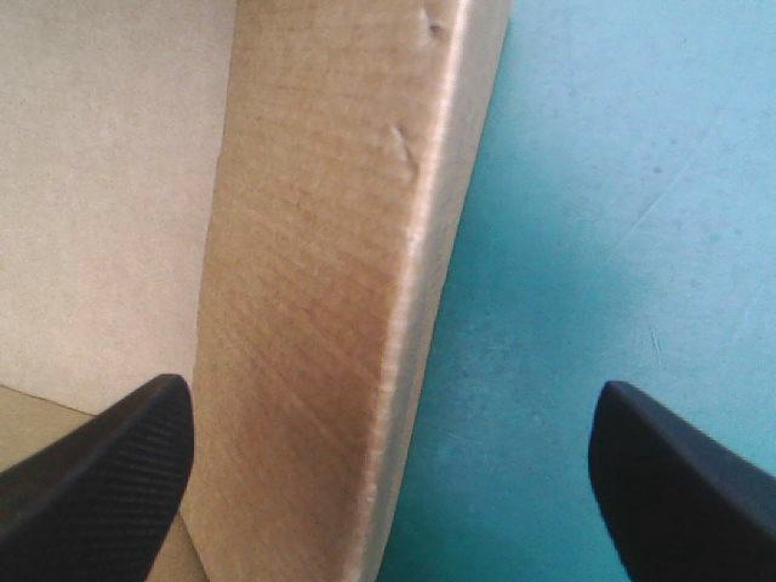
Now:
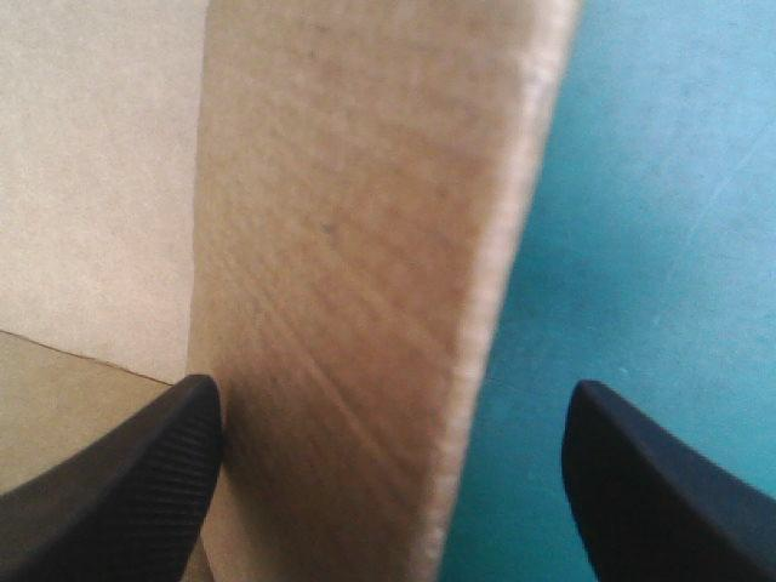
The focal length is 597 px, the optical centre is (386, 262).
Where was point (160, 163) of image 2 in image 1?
[179, 259]
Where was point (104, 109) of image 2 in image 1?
[137, 219]
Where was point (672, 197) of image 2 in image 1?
[561, 286]
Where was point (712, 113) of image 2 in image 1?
[583, 227]
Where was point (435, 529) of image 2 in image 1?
[371, 483]
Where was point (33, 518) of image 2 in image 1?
on the gripper
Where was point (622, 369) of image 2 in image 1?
[535, 417]
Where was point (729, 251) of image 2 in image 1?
[604, 326]
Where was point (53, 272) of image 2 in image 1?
[84, 346]
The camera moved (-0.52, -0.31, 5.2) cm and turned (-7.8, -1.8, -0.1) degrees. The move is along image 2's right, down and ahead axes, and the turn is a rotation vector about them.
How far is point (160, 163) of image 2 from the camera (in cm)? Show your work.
Match in image 1: (179, 259)
Lens distortion: small
With the camera's turn undone = (179, 259) rotated by (7.8, 1.8, 0.1) degrees = (198, 177)
Parallax in x = 198 - 160 = 38 px
Pixels from centre = 198 - 386 = -188 px
Depth = (focal length * move right - pixels from centre * move ahead) / parallax = (597 * (-0.52) - (-188) * 5.2) / 38 = (-310.44 - (-977.6)) / 38 = 667.16 / 38 = 17.6 cm
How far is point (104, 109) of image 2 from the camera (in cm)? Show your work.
Match in image 1: (137, 219)
Lens distortion: small
With the camera's turn undone = (137, 219) rotated by (7.8, 1.8, 0.1) degrees = (154, 137)
Parallax in x = 154 - 104 = 50 px
Pixels from centre = 154 - 386 = -232 px
Depth = (focal length * move right - pixels from centre * move ahead) / parallax = (597 * (-0.52) - (-232) * 5.2) / 50 = (-310.44 - (-1206.4)) / 50 = 895.96 / 50 = 17.9 cm
